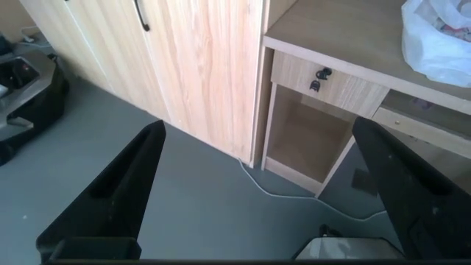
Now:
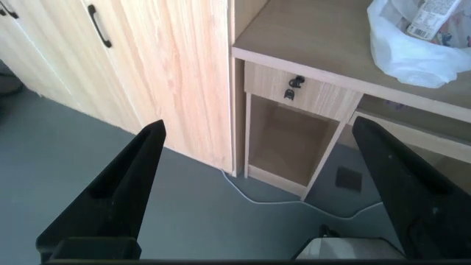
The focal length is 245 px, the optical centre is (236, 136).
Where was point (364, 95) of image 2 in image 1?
[390, 90]
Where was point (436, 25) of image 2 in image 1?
out of view
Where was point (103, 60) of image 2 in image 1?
[139, 43]
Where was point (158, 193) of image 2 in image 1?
[177, 176]
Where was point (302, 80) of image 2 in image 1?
[329, 72]
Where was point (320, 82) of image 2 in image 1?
[347, 74]
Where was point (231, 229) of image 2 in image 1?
[244, 217]
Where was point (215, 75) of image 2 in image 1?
[244, 63]
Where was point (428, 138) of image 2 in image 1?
[454, 139]
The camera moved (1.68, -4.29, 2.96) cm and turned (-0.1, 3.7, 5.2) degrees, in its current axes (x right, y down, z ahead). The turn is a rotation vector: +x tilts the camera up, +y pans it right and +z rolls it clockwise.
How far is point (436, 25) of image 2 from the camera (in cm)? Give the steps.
Match in image 1: out of view, so can't triangulate
Depth ≈ 56.4 cm
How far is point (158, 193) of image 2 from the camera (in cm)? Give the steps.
Match in image 1: (177, 176)
Lens distortion: small
Corrected for the turn = (177, 176) rotated by (0.1, -3.7, -5.2) degrees = (164, 182)
Disparity in y = 182 - 193 = -11 px
Pixels from centre = 182 - 136 = 46 px
Depth = (focal length * move down - pixels from centre * move ahead) / disparity = (245 * (-4.29) - 46 * 2.96) / (-11) = (-1051.05 - 136.16) / (-11) = -1187.21 / (-11) = 107.9 cm
